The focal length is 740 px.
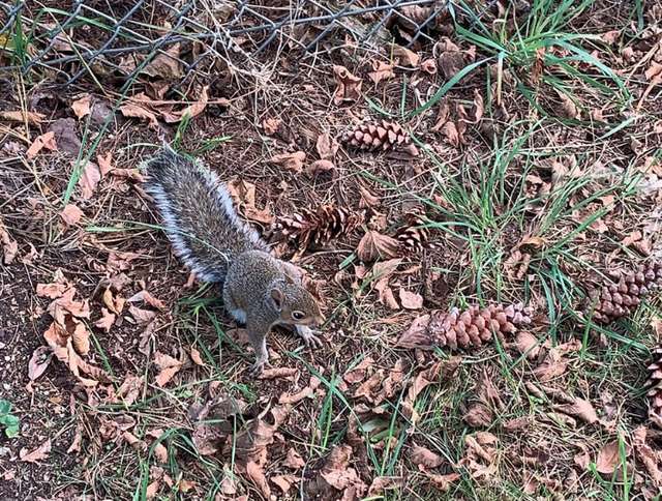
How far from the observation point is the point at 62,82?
2998 mm

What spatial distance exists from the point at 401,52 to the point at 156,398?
1.85m

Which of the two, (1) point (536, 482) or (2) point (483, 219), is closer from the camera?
(1) point (536, 482)

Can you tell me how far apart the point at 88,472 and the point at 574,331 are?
1.76 m

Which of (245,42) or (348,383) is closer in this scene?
(348,383)

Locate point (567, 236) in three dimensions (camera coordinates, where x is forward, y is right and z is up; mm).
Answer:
(2873, 916, 54)

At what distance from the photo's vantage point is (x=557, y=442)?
8.24 ft

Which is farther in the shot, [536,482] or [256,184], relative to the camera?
[256,184]

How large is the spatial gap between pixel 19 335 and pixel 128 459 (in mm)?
570

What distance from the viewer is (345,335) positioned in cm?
269

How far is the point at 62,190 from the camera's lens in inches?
110

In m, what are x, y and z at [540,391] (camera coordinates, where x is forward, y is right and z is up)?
(2.59, 0.73, -0.49)

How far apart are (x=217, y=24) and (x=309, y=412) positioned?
161cm

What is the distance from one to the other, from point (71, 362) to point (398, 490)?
117cm

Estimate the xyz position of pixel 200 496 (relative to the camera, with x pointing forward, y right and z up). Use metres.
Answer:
(2.38, -0.42, -0.79)

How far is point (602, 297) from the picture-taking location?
272 centimetres

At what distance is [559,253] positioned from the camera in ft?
9.35

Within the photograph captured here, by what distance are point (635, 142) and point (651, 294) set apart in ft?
2.42

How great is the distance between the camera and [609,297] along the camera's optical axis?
270 centimetres

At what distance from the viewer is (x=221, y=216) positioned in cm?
278

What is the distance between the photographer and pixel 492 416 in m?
2.52
